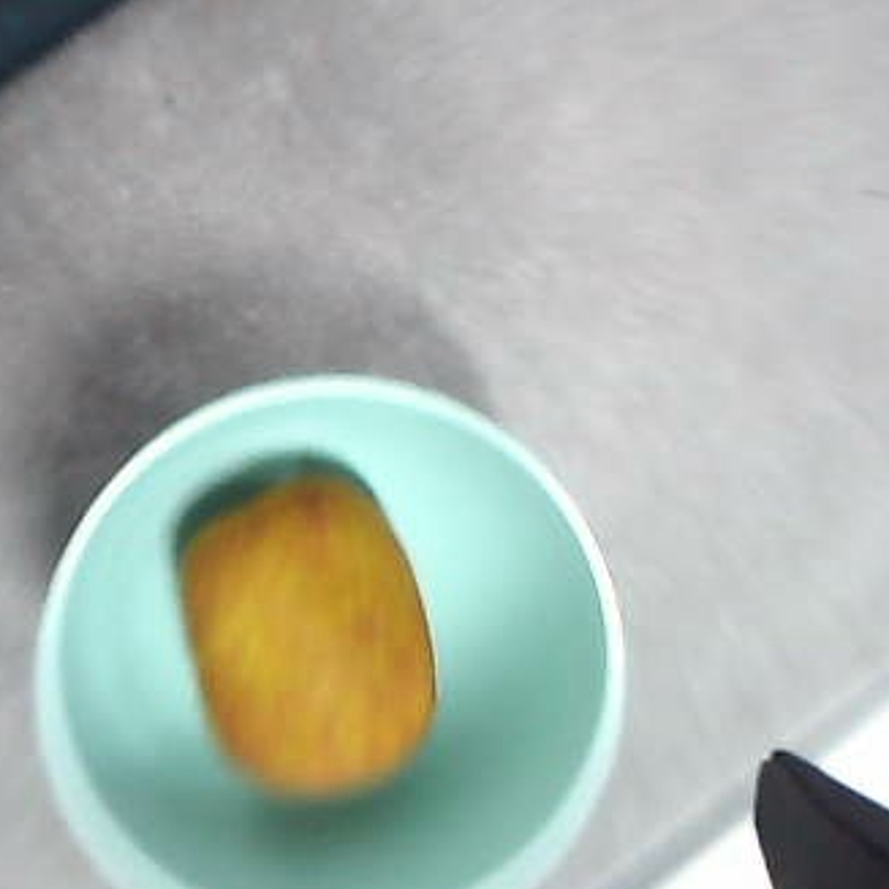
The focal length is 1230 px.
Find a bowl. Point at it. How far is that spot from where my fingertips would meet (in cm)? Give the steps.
Where the fingertips would meet: pixel (315, 792), depth ≈ 12.3 cm
Bowl: pixel (512, 792), depth ≈ 28.0 cm
Ahead = object depth - fingertip depth = 28.0 - 12.3 = 15.7 cm
Right of the fingertips ≈ 4.6 cm
Down from the fingertips ≈ 3.8 cm
Total distance = √(ahead² + right² + down²) = √(15.7² + 4.6² + 3.8²) = 16.8 cm
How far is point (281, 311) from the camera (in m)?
0.310
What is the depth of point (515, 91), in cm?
31.3
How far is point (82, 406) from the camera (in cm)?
30.6
